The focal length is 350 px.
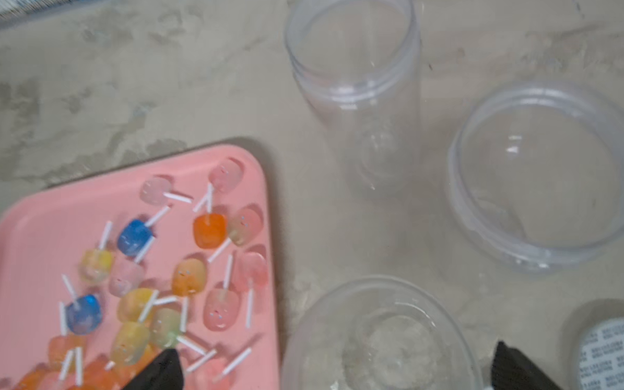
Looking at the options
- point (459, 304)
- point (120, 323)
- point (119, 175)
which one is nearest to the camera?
point (459, 304)

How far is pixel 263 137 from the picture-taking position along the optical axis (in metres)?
0.274

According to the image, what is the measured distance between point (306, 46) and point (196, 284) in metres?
0.165

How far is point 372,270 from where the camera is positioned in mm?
218

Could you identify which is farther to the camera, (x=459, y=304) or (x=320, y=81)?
(x=459, y=304)

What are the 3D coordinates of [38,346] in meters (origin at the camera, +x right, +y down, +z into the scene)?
(-0.184, 0.095, 0.261)

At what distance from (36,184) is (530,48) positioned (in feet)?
1.338

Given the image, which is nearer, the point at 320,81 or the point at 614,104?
the point at 320,81

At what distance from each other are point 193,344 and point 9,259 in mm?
180

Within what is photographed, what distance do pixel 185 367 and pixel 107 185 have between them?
14.8cm

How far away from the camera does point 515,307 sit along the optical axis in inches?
7.51

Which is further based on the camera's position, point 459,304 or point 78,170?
point 78,170

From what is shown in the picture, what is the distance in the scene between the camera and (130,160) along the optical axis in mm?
301

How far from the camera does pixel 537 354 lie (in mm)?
182

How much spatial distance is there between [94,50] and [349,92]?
333 mm

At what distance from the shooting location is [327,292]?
22.1cm

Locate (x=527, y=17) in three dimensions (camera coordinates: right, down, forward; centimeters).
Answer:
(16.1, -12.3, 24.3)

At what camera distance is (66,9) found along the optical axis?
0.397 meters

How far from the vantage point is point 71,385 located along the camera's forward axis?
24.2 cm

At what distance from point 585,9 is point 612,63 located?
46 mm

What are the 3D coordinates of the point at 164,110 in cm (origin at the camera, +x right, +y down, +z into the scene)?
(-12.4, -6.8, 30.9)

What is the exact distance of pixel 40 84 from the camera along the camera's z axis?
362mm

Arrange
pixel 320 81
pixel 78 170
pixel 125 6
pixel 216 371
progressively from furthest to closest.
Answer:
pixel 125 6
pixel 78 170
pixel 216 371
pixel 320 81
